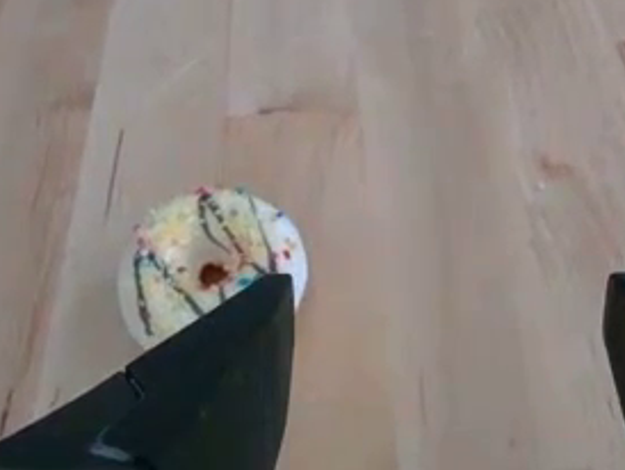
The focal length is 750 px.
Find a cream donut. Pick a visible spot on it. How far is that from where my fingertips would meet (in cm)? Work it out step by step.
Where the fingertips would meet: at (466, 315), depth ~ 10.9 cm
Cream donut: at (220, 238), depth ~ 19.2 cm
Ahead = object depth - fingertip depth = 19.2 - 10.9 = 8.3 cm
Right of the fingertips ~ -5.5 cm
Down from the fingertips ~ -0.6 cm
Total distance = sqrt(ahead**2 + right**2 + down**2) = sqrt(8.3**2 + (-5.5)**2 + (-0.6)**2) = 10.0 cm
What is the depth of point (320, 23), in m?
0.267
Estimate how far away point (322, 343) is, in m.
0.192
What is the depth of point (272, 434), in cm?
8.7
